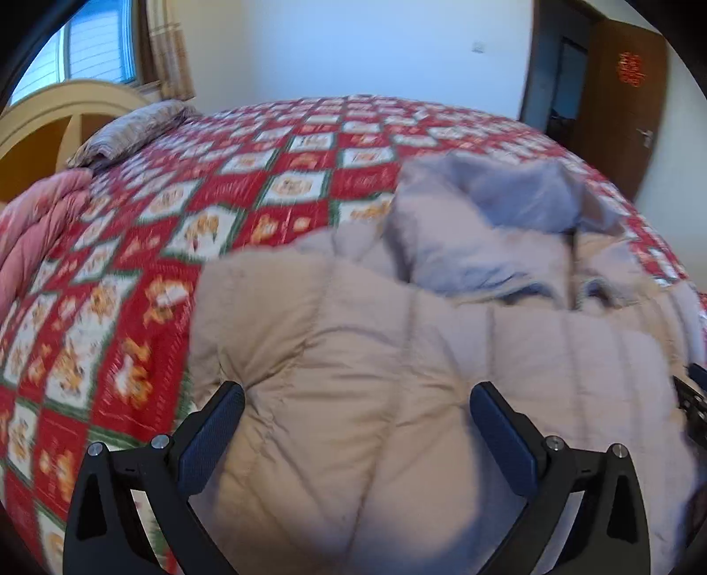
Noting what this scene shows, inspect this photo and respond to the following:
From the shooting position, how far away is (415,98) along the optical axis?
4.924 ft

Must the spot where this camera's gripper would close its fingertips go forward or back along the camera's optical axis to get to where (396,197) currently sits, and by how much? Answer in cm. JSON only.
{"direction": "forward", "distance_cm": 4.9}

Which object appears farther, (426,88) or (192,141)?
(426,88)

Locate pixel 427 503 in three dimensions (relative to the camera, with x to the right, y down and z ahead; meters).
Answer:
(0.026, 0.073, 0.078)

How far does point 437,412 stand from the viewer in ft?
0.345

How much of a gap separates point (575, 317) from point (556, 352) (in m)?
0.044

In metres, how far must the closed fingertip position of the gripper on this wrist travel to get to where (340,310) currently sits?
0.034

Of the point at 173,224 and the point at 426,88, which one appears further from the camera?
the point at 426,88

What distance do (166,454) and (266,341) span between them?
74mm

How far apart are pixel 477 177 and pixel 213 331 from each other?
22.7 cm

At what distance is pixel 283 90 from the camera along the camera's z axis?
1404 mm

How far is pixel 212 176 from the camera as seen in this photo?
333mm

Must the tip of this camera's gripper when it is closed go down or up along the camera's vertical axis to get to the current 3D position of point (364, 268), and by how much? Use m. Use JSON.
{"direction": "up", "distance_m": 0.056}

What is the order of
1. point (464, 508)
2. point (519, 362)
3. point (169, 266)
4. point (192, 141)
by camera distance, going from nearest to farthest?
point (464, 508) → point (519, 362) → point (169, 266) → point (192, 141)

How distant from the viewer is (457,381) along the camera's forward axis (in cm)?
11.6

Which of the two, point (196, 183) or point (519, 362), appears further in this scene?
point (196, 183)

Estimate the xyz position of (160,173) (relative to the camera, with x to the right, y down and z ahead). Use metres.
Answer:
(-0.398, -0.267, 0.398)

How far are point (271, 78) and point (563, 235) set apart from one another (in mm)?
1999

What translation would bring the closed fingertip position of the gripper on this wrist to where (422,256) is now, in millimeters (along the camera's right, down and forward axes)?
(40, -64, 29)

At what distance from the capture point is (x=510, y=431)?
7.1 centimetres

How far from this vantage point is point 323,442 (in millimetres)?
96

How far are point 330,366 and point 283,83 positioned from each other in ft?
6.692

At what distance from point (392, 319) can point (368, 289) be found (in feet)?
0.071

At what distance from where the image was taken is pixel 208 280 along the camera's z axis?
0.448 feet

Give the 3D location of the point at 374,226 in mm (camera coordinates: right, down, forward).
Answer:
(14, -61, 205)

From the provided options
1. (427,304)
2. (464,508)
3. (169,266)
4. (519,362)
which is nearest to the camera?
(464,508)

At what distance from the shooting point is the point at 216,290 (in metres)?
0.134
